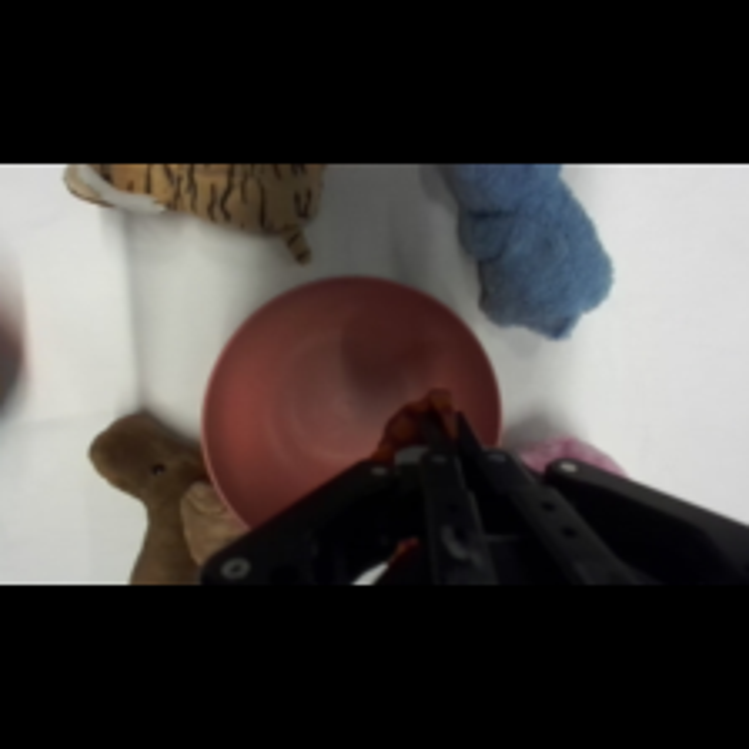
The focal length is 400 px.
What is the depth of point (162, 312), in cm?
27.0
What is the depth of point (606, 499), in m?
0.103
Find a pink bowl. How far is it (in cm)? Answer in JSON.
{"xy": [309, 389], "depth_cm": 28.5}
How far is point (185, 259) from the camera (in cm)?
26.7
